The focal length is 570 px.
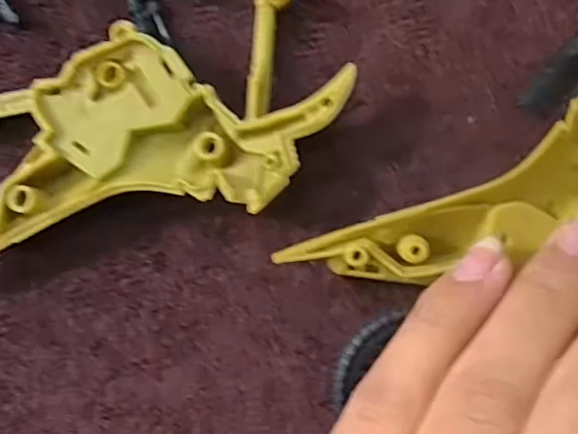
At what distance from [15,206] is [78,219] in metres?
0.015

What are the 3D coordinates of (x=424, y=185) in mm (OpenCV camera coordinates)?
(32, -7, 138)

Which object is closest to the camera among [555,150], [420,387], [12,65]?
[420,387]

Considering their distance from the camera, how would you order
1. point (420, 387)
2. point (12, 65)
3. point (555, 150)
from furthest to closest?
1. point (12, 65)
2. point (555, 150)
3. point (420, 387)

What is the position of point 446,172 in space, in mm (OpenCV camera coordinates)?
(37, -10, 137)

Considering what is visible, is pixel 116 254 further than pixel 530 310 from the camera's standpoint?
Yes

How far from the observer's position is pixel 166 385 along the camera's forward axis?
139mm

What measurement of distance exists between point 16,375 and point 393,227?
10.1cm

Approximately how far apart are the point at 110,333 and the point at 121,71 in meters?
0.064

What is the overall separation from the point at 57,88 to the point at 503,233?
109 millimetres

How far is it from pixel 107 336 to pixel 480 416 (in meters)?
0.089

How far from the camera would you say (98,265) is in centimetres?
14.2

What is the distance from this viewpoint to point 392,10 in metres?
0.141

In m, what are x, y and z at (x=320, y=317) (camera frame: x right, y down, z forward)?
(0.008, 0.024, 0.137)

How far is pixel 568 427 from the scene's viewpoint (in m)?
0.087

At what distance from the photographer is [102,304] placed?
14.2 cm

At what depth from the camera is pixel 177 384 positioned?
0.138 metres

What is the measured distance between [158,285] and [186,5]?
0.072 m

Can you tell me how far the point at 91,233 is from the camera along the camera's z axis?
141mm

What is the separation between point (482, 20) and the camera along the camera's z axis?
0.458ft

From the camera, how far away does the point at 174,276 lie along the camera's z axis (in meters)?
0.141

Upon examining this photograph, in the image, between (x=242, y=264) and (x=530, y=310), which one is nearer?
(x=530, y=310)

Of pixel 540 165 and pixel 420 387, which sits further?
pixel 540 165
